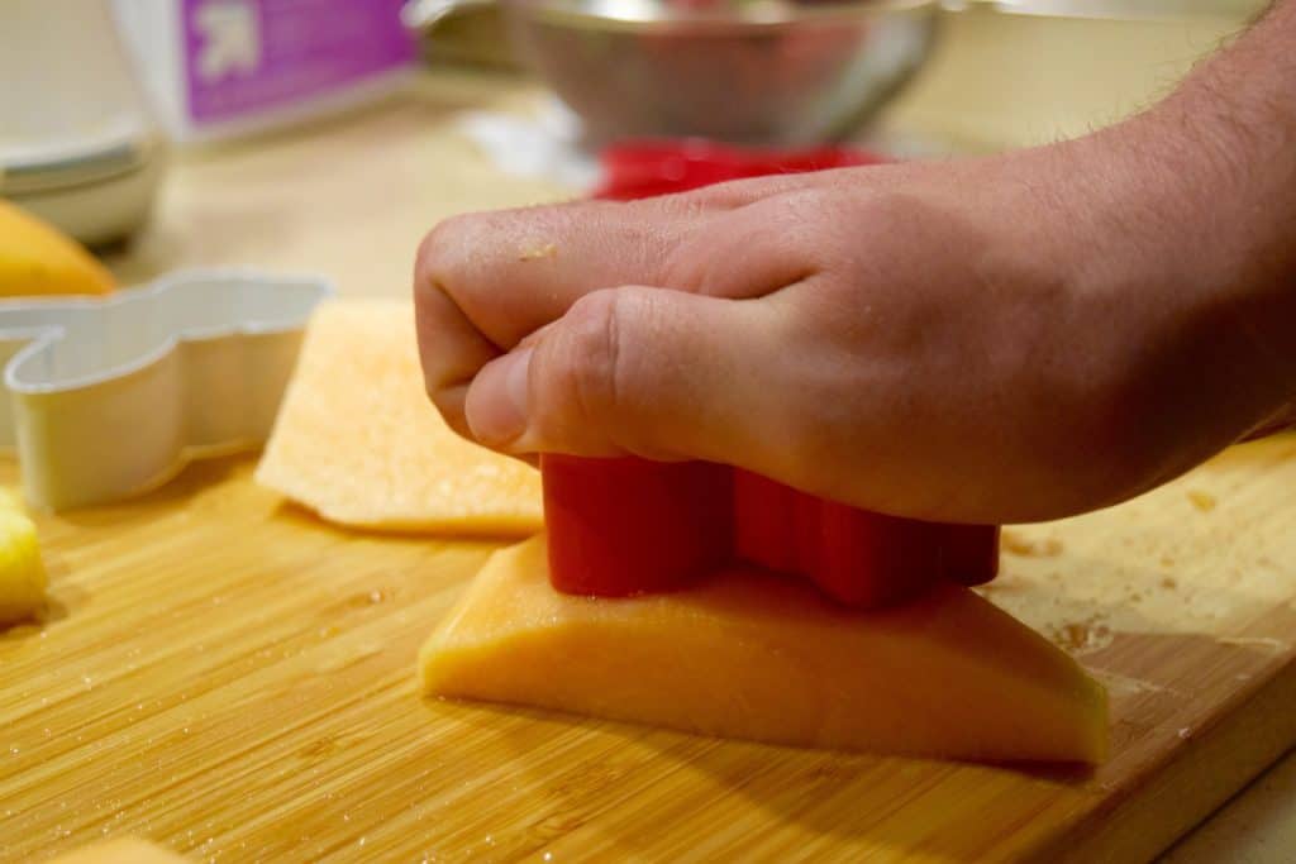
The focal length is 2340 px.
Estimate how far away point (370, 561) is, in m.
0.467
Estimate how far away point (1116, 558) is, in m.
0.457
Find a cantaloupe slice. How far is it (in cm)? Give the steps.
Pixel: (772, 664)
Endpoints: (436, 634), (1104, 701)
Apparent size = √((1104 − 436)² + (701 − 634)²) = 671 px
True size ≈ 11.5 cm
Depth = focal length × true size ÷ apparent size = 2340 × 11.5 ÷ 671 = 40.1 cm
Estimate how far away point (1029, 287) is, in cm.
35.3
